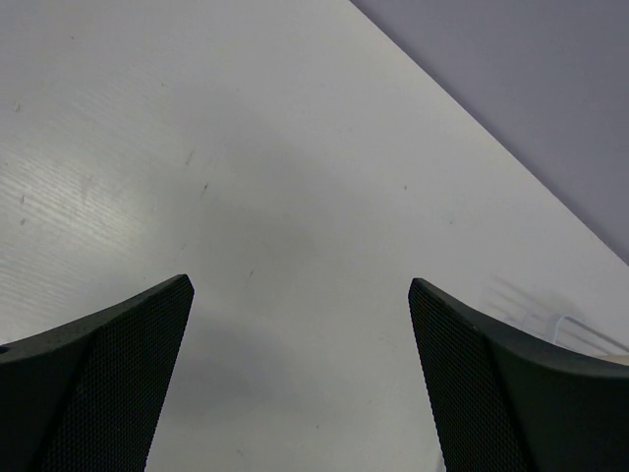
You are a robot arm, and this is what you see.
Query: Would you say point 428,114 is behind point 596,265, depth-wise, from the camera's view? True or false?
Result: false
Query: Which is nearest the camera out of point 384,57 and point 37,291? Reply in plain English.
Result: In this photo, of point 384,57 and point 37,291, the one closer to the camera is point 37,291.
Query: Hey, which is nearer the camera, point 549,122 or point 56,440? Reply in plain English.
Result: When point 549,122 and point 56,440 are compared by distance to the camera, the closer is point 56,440.
Query: Depth reading at point 89,382? Reply in plain English.
Result: The distance between the lens and point 89,382 is 8.3 cm.
